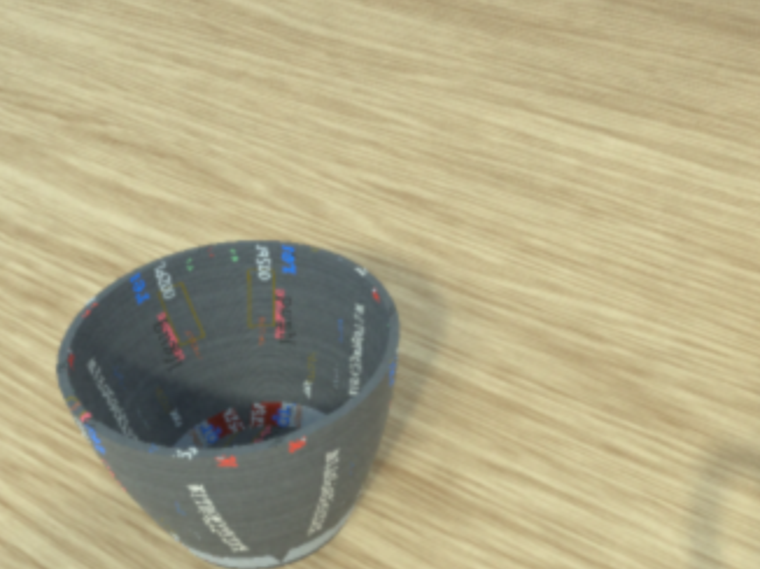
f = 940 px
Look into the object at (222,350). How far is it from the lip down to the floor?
0.06 m
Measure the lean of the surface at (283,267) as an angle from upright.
6°
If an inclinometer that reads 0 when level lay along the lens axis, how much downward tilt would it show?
36°
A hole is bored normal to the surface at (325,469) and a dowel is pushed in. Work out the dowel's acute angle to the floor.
10°
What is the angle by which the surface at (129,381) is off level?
77°
